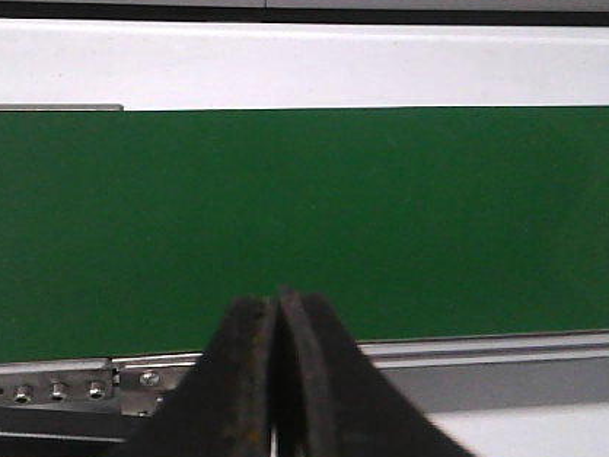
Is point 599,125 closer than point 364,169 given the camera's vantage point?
No

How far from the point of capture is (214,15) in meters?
0.560

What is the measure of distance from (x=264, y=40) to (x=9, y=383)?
1.142ft

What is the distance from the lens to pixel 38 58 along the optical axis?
50.7 cm

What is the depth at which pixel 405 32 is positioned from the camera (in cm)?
57.9

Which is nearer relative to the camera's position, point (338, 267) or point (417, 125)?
point (338, 267)

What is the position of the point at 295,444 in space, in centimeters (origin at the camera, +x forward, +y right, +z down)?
(10.1, -0.1, 2.9)

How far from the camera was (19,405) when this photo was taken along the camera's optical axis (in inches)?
11.51

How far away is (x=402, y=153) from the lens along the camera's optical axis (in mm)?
392

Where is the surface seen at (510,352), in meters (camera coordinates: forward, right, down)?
(0.333, 0.092, 0.055)

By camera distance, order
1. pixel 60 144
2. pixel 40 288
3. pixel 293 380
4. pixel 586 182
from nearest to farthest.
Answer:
pixel 293 380, pixel 40 288, pixel 60 144, pixel 586 182

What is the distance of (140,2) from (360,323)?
1.132 ft

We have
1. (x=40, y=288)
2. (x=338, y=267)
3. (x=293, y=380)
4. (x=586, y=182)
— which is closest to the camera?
(x=293, y=380)

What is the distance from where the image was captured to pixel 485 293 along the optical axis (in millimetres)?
340

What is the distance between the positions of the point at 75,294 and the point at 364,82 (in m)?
0.299

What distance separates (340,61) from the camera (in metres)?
0.546

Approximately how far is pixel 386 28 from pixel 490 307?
12.43 inches

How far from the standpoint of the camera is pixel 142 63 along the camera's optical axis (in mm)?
517

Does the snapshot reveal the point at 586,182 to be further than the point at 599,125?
No

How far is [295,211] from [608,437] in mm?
194

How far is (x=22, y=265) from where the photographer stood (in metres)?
0.319

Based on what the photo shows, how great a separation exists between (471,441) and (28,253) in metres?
0.232

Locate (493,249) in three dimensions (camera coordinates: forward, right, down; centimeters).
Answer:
(35.7, 9.2, 1.0)
